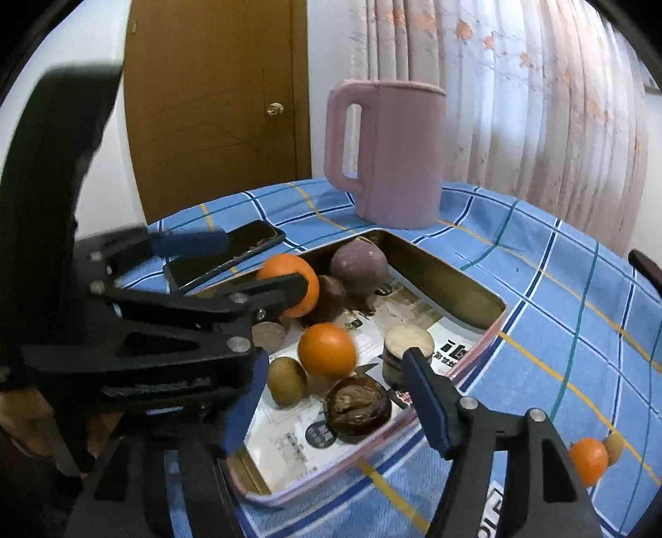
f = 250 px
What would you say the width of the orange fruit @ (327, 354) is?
Approximately 3.6 centimetres.
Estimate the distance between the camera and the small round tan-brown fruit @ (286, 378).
Close to 14.3 centimetres.
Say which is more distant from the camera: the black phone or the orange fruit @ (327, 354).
That's the black phone.
